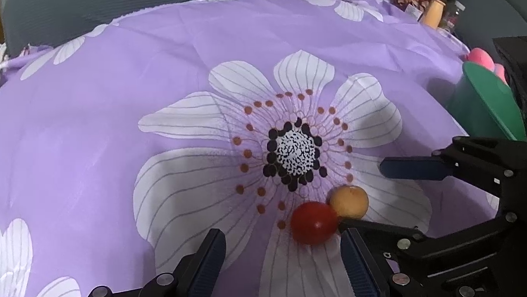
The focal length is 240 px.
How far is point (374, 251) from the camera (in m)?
0.093
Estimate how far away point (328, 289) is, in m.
0.131
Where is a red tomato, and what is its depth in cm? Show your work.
Location: (313, 220)
Edge pixels: (291, 223), (338, 223)
Apparent size = 338 - 291 = 47 px
True size ≈ 2.9 cm
Distance = focal length × true size / apparent size = 240 × 2.9 / 47 = 14.8 cm
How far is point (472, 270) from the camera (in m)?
0.073
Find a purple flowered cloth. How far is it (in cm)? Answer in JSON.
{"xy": [173, 122], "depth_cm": 14.6}
